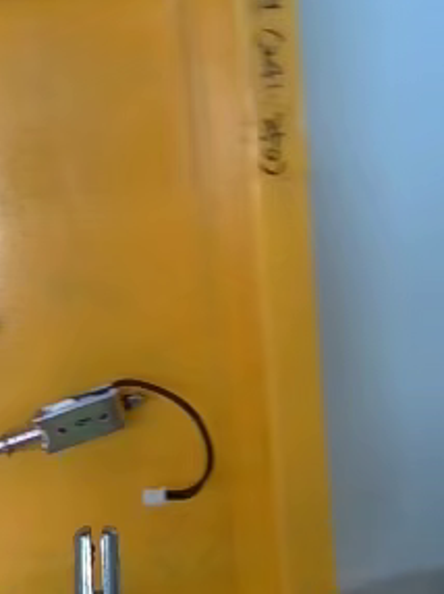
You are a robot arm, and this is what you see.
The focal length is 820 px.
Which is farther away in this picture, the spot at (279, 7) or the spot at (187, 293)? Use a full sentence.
Of the spot at (279, 7) and the spot at (187, 293), the one sitting further away is the spot at (187, 293).
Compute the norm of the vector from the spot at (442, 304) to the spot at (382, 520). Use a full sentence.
A straight line from the spot at (442, 304) to the spot at (382, 520) would be 84mm long.
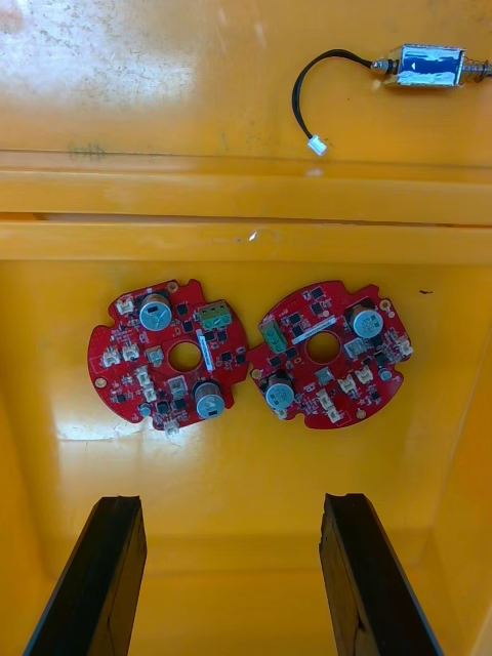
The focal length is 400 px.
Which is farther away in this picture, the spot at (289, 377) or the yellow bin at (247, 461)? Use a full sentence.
Of the spot at (289, 377) and the yellow bin at (247, 461), the one sitting further away is the yellow bin at (247, 461).
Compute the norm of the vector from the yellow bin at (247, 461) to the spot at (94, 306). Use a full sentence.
A straight line from the yellow bin at (247, 461) to the spot at (94, 306) would be 146mm long.
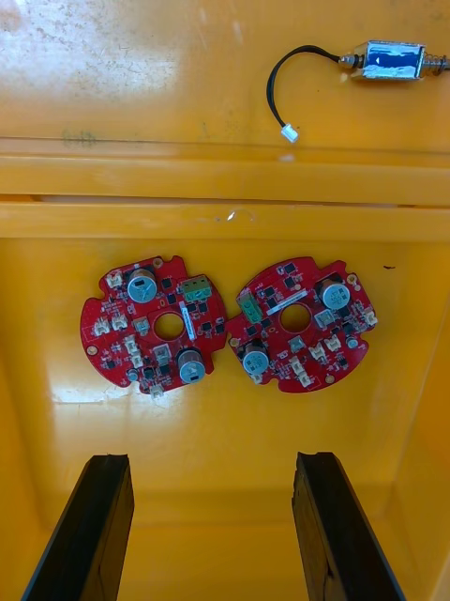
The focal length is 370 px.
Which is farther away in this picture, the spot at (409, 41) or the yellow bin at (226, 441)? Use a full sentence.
Of the spot at (409, 41) and the yellow bin at (226, 441), the one sitting further away is the yellow bin at (226, 441).
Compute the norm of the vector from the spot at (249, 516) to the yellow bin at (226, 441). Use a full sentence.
A straight line from the spot at (249, 516) to the yellow bin at (226, 441) would be 92mm long.
